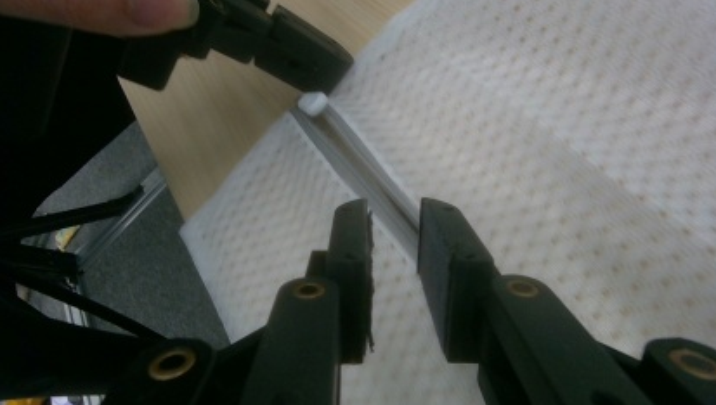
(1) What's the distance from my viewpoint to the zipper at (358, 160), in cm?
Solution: 16.7 cm from the camera.
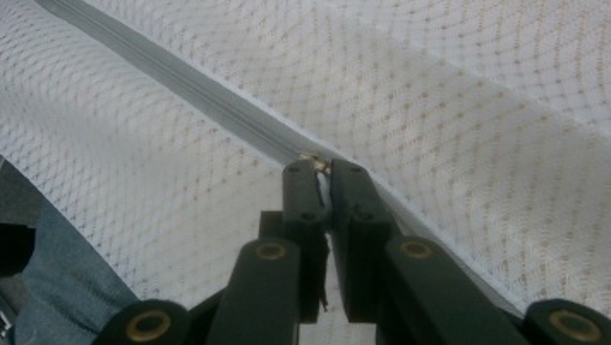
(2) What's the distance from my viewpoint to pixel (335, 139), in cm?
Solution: 16.1 cm from the camera.
